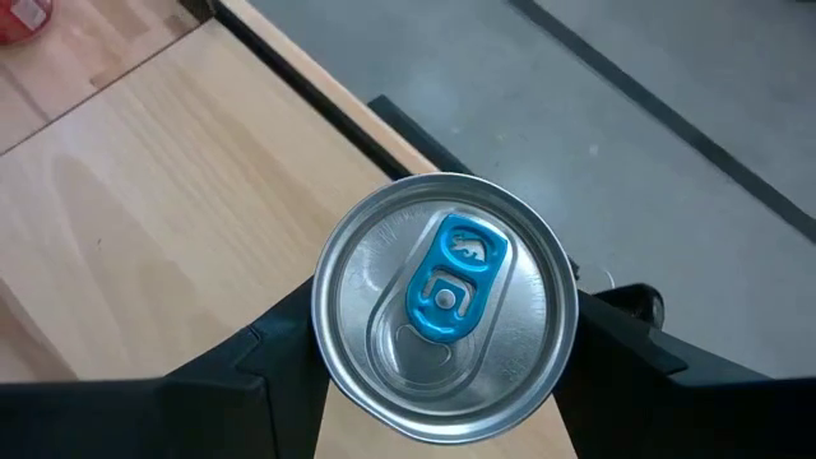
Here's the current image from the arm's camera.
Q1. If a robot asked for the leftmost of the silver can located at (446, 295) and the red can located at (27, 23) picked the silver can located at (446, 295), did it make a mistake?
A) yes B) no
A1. A)

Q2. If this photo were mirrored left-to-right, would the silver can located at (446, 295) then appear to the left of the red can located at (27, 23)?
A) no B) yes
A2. B)

